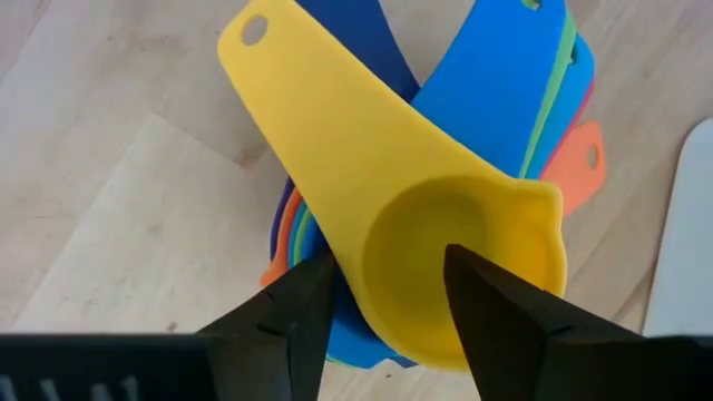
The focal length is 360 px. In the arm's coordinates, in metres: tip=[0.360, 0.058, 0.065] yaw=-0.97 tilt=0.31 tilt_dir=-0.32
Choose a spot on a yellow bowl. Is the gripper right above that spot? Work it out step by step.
Yellow bowl: at (410, 267)
Going straight down, the gripper lands at: (392, 267)
Offset right in the image ~ 0.004 m
Offset up in the image ~ 0.001 m
Image right, in the arm's axes = (cos(yaw), sin(yaw)) = (cos(-0.97), sin(-0.97)) = (0.565, -0.825)
Image up, in the arm's axes = (-sin(yaw), cos(yaw)) = (0.825, 0.565)
Move = offset right * image right + offset up * image up = 0.004 * (0.565, -0.825) + 0.001 * (0.825, 0.565) = (0.003, -0.003) m
Target = tip + move = (0.360, 0.058) + (0.003, -0.003) = (0.363, 0.055) m
Length of the move = sqrt(0.003**2 + (-0.003)**2) = 0.004 m
Lined up (within 0.02 m)? 0.004 < 0.02, so yes
